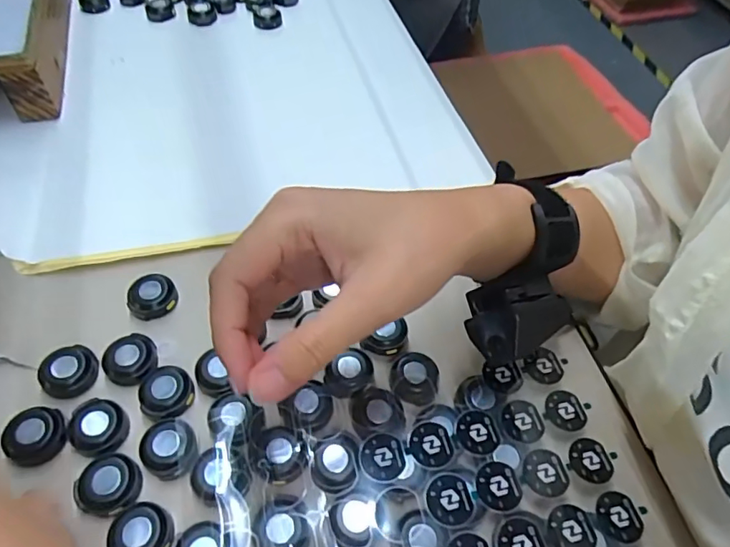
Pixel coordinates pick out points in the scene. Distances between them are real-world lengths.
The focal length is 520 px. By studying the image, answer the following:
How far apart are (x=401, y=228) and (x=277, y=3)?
0.449 metres

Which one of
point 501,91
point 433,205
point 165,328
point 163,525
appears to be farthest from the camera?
point 501,91

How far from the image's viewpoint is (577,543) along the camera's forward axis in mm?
256

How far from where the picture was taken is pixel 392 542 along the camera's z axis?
255 millimetres

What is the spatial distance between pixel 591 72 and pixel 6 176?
3.007 feet

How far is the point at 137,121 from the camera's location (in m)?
0.594

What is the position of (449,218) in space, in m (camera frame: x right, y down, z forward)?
(0.037, -0.024, 0.225)

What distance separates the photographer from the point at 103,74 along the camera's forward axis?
55.2 centimetres

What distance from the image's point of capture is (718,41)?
182.7 cm

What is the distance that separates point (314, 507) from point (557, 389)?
0.154 metres

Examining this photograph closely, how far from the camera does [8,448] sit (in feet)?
0.888

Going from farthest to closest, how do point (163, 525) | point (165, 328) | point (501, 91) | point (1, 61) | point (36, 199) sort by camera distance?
point (501, 91), point (36, 199), point (1, 61), point (165, 328), point (163, 525)

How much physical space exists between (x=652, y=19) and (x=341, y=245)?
7.286ft

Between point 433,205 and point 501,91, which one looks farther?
point 501,91

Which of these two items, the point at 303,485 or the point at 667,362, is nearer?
the point at 667,362

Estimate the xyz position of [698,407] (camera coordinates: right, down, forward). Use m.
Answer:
(0.157, 0.063, 0.244)

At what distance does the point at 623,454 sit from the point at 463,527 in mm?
101

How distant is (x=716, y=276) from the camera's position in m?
0.207

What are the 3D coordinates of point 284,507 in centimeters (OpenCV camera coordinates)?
(-4.1, 11.8, 26.2)

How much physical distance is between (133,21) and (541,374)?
0.529 m

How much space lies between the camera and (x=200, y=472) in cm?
26.9

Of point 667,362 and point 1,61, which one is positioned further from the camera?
point 1,61

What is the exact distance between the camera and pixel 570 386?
0.306 metres
